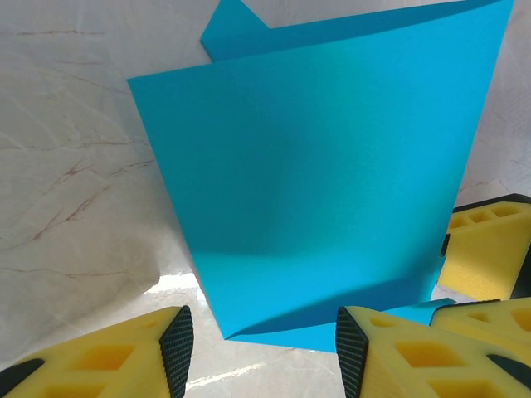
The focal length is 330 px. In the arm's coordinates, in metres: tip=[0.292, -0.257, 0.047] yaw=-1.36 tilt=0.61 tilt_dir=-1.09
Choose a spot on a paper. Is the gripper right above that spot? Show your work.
Paper: pixel (323, 166)
Spot straight below the gripper: (222, 284)
Gap right in the image ~ 0.028 m
Gap up in the image ~ 0.041 m
Image right, in the arm's axes = (cos(yaw), sin(yaw)) = (cos(-1.36), sin(-1.36)) = (0.209, -0.978)
Image up, in the arm's axes = (-sin(yaw), cos(yaw)) = (0.978, 0.209)
Move = gap right * image right + gap up * image up = 0.028 * (0.209, -0.978) + 0.041 * (0.978, 0.209) = (0.046, -0.019) m
New position = tip + move = (0.292, -0.257) + (0.046, -0.019) = (0.338, -0.276) m
Length of the move = sqrt(0.046**2 + (-0.019)**2) = 0.050 m
Lined up (within 0.02 m)? 0.050 >= 0.02, so no
